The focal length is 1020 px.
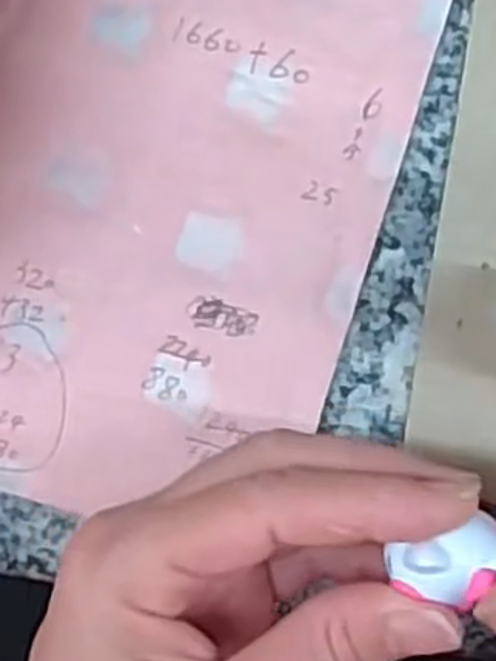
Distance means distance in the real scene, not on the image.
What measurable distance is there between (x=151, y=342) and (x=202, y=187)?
4.5cm

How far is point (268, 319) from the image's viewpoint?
28.0cm

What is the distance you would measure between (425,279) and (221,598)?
10.3 centimetres

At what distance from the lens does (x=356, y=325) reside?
283 mm

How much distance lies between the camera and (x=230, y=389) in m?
0.282

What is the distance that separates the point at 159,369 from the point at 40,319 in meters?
0.036

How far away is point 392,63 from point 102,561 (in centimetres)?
15.5

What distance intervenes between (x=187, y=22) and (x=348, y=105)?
5.0 cm

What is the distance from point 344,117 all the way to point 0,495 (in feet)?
0.464

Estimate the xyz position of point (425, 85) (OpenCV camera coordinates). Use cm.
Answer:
(4.9, -6.7, 28.2)

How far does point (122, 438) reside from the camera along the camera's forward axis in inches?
11.13

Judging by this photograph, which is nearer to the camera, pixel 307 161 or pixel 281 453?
pixel 281 453

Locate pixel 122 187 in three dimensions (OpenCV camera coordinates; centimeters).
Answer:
(-3.5, -4.0, 28.4)

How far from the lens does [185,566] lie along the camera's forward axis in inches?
8.23

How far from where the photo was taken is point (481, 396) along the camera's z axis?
281mm

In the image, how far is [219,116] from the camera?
0.283m

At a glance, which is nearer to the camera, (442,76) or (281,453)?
(281,453)

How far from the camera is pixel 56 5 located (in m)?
0.286

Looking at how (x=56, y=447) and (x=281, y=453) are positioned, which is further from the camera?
(x=56, y=447)

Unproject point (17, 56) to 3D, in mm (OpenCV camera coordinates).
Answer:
(-64, -77, 287)

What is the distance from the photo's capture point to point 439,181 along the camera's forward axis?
28.2cm
